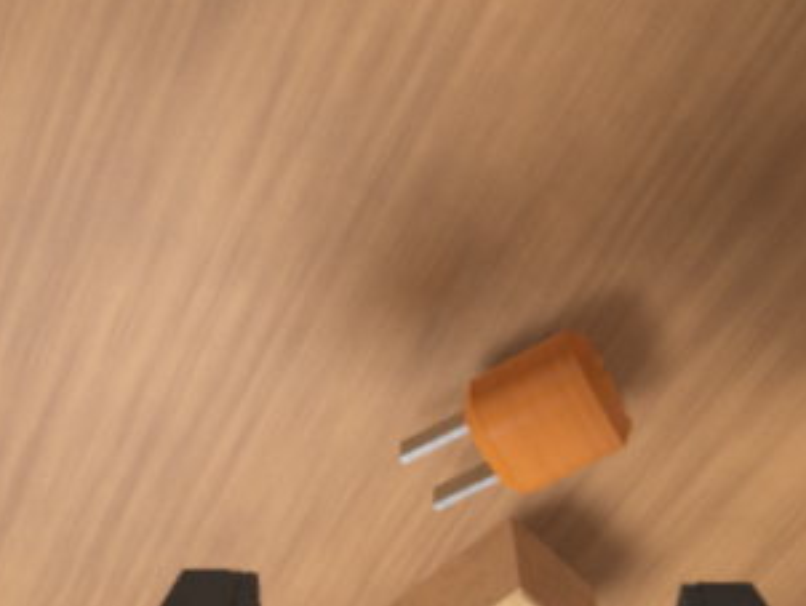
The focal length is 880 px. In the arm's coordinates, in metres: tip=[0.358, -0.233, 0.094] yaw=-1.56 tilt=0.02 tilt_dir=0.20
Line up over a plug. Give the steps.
Plug: at (532, 420)
Going straight down, the gripper lands at: (460, 427)
Error right in the picture ≈ 0.011 m
Error up in the picture ≈ 0.013 m
Picture right, in the arm's axes = (cos(yaw), sin(yaw)) = (cos(-1.56), sin(-1.56)) = (0.011, -1.000)
Picture up, in the arm's axes = (-sin(yaw), cos(yaw)) = (1.000, 0.011)
Move = error right × picture right + error up × picture up = 0.011 × (0.011, -1.000) + 0.013 × (1.000, 0.011) = (0.013, -0.011) m
Target = tip + move = (0.358, -0.233) + (0.013, -0.011) = (0.371, -0.244) m
Length of the move = √(0.013² + (-0.011)²) = 0.017 m
Lined up before the move (within 0.02 m)? 0.017 < 0.02, so yes
